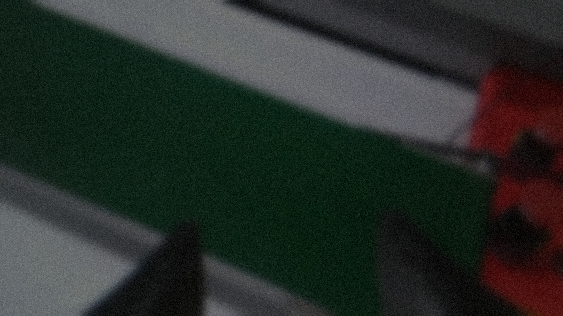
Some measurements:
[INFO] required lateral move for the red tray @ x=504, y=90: Right.
